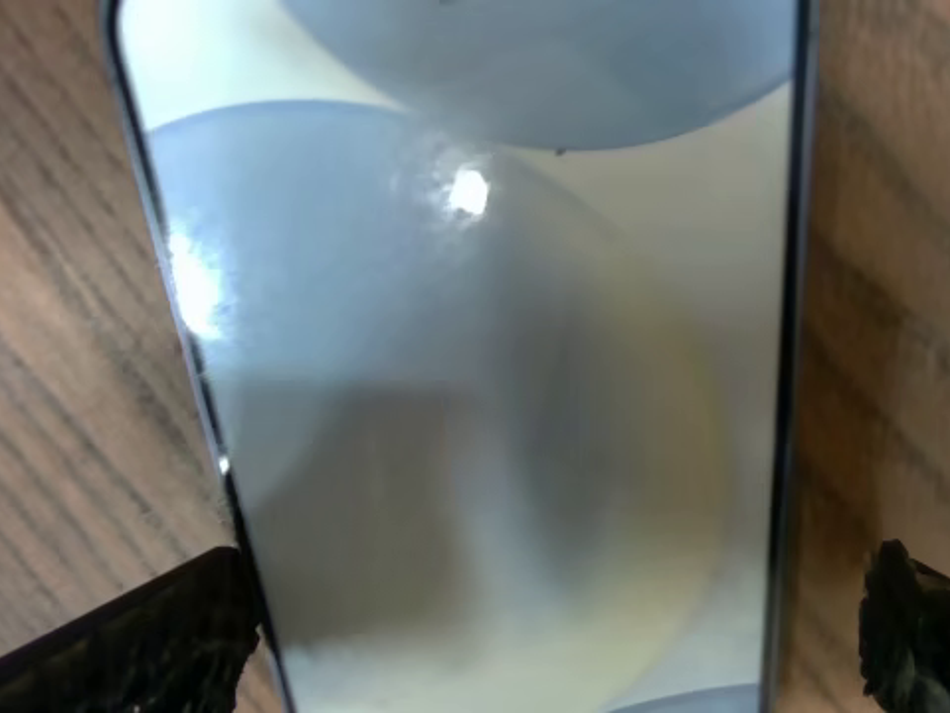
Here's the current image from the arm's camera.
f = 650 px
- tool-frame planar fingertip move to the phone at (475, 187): left by 0 in, then up by 2 in
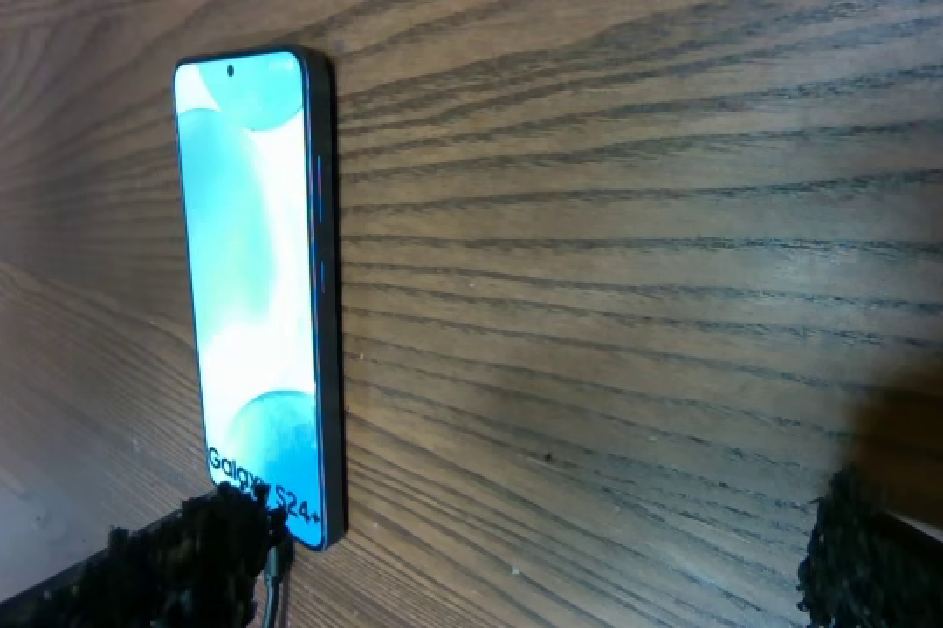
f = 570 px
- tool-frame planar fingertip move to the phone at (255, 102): left by 3 in, then up by 2 in
